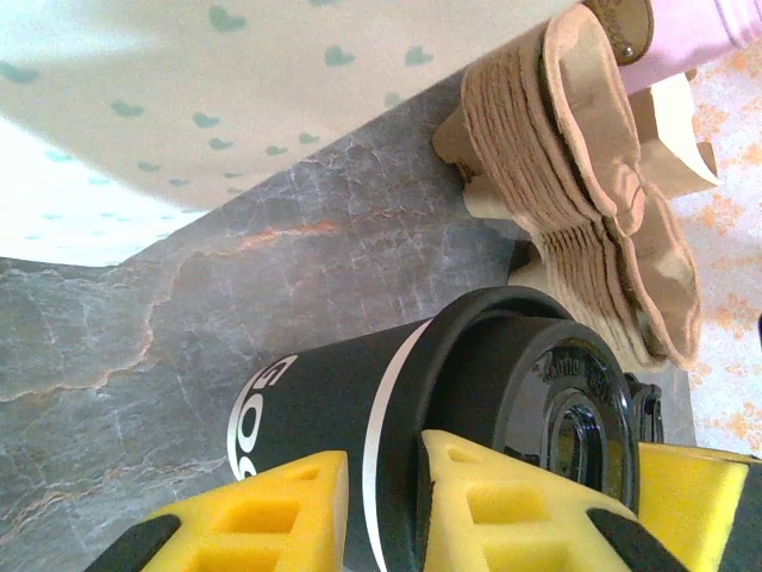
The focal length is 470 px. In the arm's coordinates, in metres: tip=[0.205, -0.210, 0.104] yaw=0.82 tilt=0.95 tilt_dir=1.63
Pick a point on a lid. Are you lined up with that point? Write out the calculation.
Lid: pixel (560, 399)
Where the gripper would land if it went straight down: (381, 460)
Error right in the image ≈ 0.049 m
Error up in the image ≈ 0.010 m
Image right, in the arm's axes = (cos(yaw), sin(yaw)) = (cos(0.82), sin(0.82)) = (0.682, 0.731)
Image up, in the arm's axes = (-sin(yaw), cos(yaw)) = (-0.731, 0.682)
Move = error right * image right + error up * image up = 0.049 * (0.682, 0.731) + 0.010 * (-0.731, 0.682) = (0.026, 0.043) m
New position = tip + move = (0.205, -0.210) + (0.026, 0.043) = (0.231, -0.167) m
Distance to move = sqrt(0.026^2 + 0.043^2) = 0.050 m
Lined up (within 0.02 m)? 0.050 >= 0.02, so no
